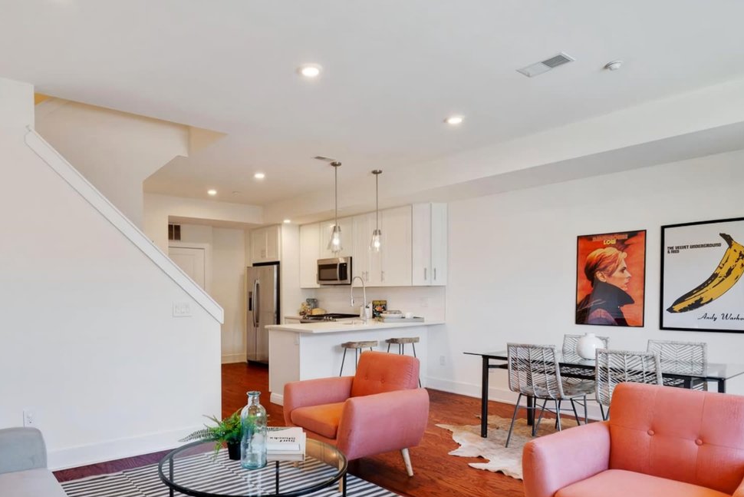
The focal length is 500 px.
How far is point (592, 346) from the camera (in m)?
4.059
